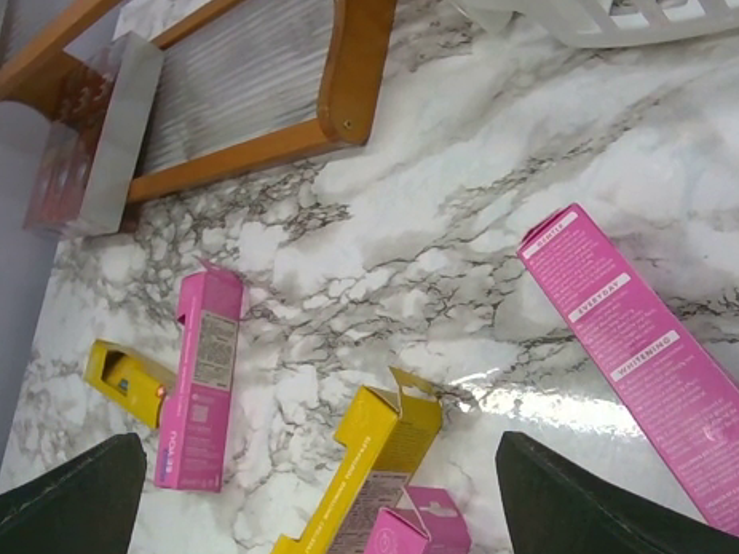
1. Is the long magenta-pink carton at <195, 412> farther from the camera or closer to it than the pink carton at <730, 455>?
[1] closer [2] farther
2
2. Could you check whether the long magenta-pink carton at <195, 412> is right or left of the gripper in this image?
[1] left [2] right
1
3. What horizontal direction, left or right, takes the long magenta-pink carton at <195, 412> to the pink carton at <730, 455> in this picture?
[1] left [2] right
2
